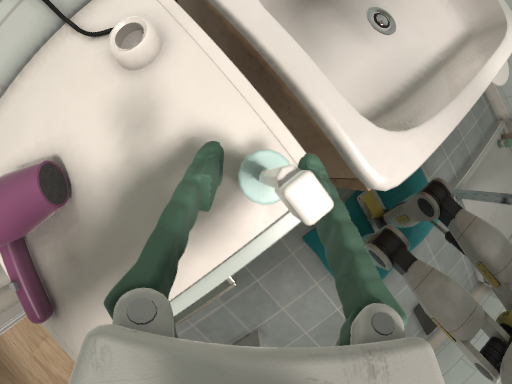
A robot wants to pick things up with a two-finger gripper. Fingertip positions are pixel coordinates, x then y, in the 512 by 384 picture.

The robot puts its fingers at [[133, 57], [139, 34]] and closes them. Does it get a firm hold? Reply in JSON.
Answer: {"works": false, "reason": "too_narrow"}

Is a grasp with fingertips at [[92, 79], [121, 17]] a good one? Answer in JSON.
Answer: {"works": false, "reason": "slips"}

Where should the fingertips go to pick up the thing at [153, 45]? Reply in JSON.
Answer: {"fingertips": [[111, 67], [165, 25]]}

